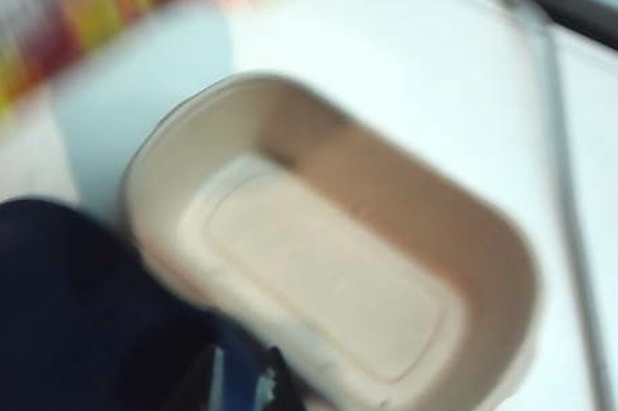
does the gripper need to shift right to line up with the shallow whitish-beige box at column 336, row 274 yep
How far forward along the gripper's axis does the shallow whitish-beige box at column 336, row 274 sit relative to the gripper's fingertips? 15.7 centimeters
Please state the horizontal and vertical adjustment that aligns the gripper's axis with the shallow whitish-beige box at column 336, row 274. right: 2.5 centimeters, down: 14.0 centimeters
